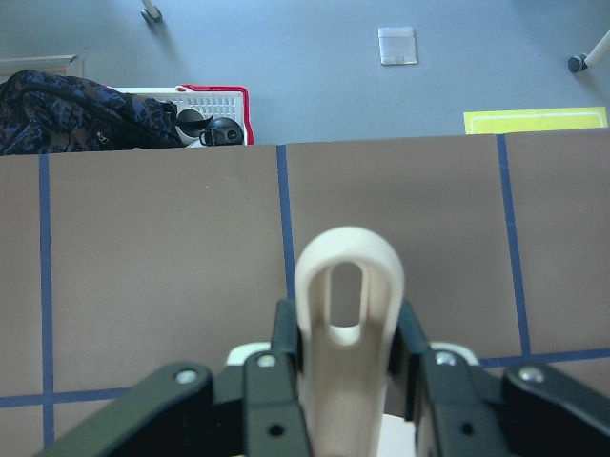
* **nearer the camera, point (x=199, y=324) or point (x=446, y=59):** point (x=199, y=324)
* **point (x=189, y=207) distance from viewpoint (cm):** 44
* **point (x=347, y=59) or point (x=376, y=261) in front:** point (x=376, y=261)
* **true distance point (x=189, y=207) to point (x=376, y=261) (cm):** 34
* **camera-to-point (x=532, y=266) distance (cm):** 45
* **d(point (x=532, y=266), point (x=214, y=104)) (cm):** 87
